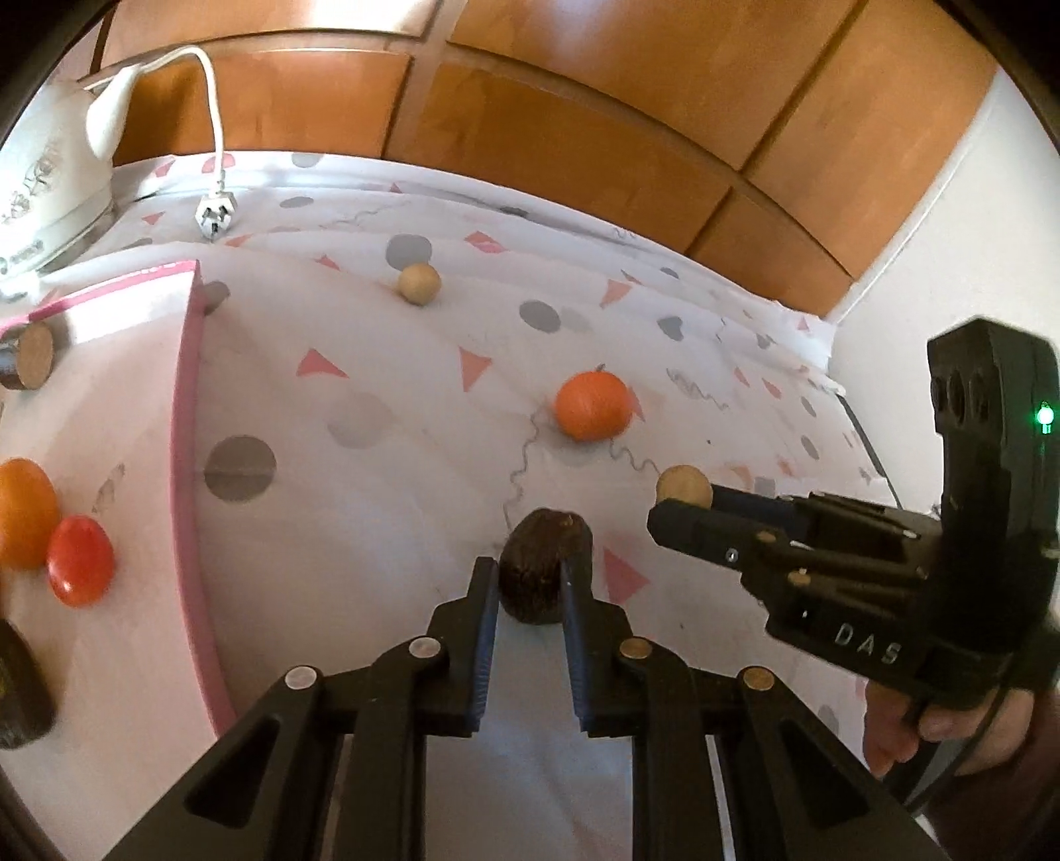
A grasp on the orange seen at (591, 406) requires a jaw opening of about 4.1cm.
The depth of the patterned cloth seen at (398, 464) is 16.0cm.
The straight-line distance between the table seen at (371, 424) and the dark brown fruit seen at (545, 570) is 9.8cm.
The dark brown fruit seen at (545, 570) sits 12.2cm from the camera.
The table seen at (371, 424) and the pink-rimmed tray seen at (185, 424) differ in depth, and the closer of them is the pink-rimmed tray.
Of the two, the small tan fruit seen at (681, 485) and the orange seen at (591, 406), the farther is the orange.
